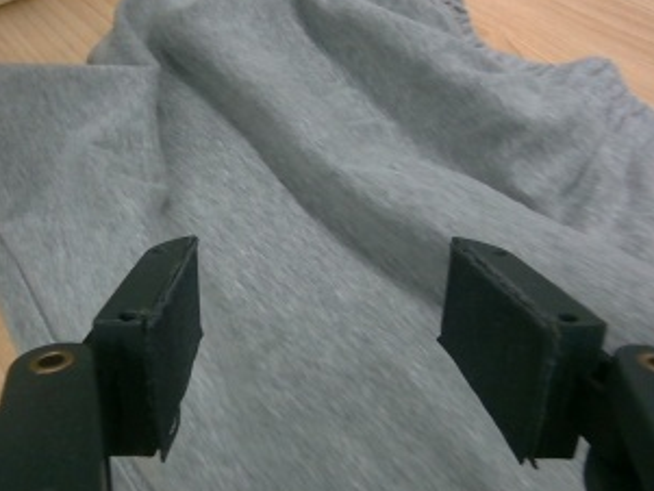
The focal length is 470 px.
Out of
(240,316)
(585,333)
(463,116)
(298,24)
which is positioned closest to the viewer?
(585,333)

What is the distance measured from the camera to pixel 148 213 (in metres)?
0.180

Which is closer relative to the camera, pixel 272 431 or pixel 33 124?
pixel 272 431

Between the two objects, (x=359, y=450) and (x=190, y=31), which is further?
(x=190, y=31)

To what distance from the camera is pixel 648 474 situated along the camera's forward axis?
2.18 inches

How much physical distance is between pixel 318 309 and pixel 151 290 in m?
0.106

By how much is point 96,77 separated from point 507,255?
0.594ft

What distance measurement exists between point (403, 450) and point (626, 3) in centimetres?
31.4

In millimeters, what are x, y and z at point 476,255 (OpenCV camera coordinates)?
(29, 2, 94)

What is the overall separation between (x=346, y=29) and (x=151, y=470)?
193mm

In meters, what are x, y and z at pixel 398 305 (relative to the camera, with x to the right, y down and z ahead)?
(0.026, 0.022, 0.177)

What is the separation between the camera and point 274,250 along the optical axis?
190mm

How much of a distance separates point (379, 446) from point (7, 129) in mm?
190

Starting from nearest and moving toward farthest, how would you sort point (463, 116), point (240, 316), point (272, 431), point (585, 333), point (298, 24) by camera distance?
point (585, 333), point (272, 431), point (240, 316), point (463, 116), point (298, 24)

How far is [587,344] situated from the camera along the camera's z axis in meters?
0.072

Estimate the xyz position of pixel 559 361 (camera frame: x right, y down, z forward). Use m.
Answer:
(0.034, 0.017, 0.072)

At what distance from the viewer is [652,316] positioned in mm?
150

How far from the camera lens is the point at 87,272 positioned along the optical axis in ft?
0.547

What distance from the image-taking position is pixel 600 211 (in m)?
0.206

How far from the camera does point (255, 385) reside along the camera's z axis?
159 millimetres

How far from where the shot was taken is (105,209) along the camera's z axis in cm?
17.6

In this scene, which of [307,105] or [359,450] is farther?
[307,105]

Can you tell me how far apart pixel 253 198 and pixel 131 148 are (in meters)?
0.055
